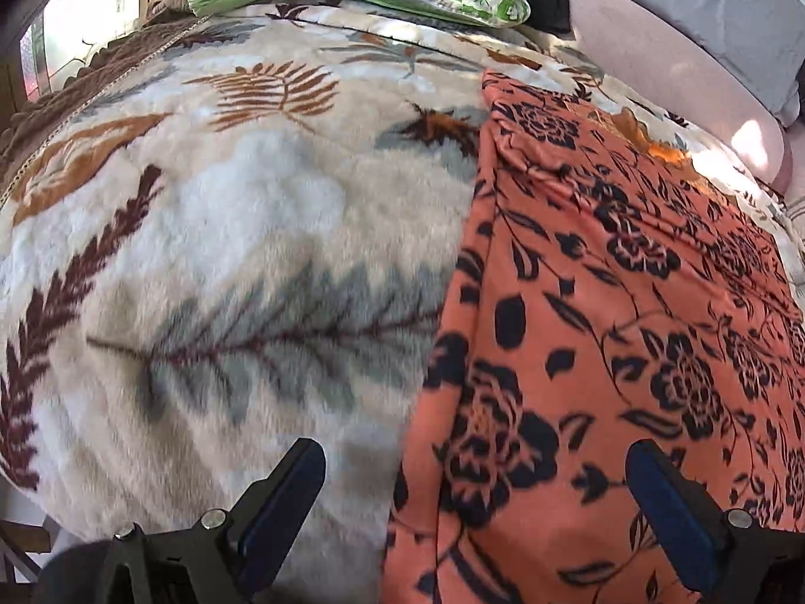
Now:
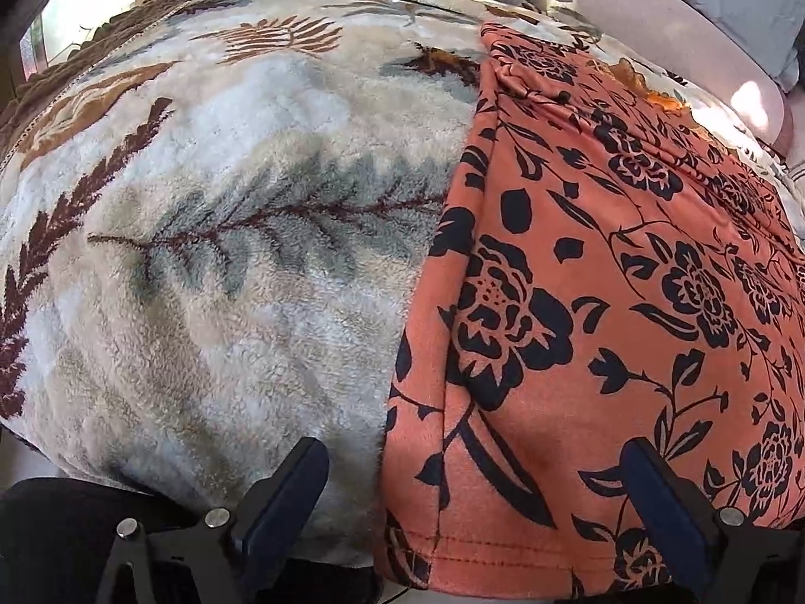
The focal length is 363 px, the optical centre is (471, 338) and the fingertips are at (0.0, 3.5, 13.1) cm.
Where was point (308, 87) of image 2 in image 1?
[299, 171]
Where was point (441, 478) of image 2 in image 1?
[435, 590]
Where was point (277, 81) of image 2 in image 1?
[267, 163]
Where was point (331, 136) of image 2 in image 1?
[324, 239]
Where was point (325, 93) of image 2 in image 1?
[317, 177]
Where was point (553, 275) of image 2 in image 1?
[543, 394]
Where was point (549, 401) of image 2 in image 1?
[532, 515]
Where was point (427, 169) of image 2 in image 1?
[422, 277]
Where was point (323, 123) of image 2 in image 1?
[315, 222]
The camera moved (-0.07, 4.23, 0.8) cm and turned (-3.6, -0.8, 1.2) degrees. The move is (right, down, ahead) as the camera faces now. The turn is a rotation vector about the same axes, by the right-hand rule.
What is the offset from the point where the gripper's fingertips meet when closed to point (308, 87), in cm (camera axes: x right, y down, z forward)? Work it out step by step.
In image 1: (299, 171)
Lens distortion: too large to triangulate
Estimated depth ≈ 15.1 cm
Right of the camera ≈ -9.1 cm
Down from the camera ≈ -13.9 cm
From the fingertips = (right, down, depth) − fingertips = (-9.1, -13.9, 15.1) − (0.0, 3.5, 13.1) = (-9.1, -17.4, 2.0) cm
Between the fingers? no
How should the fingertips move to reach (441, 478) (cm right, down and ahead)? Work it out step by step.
In image 1: (435, 590)
Lens distortion: too large to triangulate
Estimated depth ≈ 10.9 cm
Right of the camera ≈ -0.9 cm
Down from the camera ≈ 4.4 cm
From the fingertips = (right, down, depth) − fingertips = (-0.9, 4.4, 10.9) − (0.0, 3.5, 13.1) = (-0.9, 0.9, -2.2) cm
Between the fingers? yes
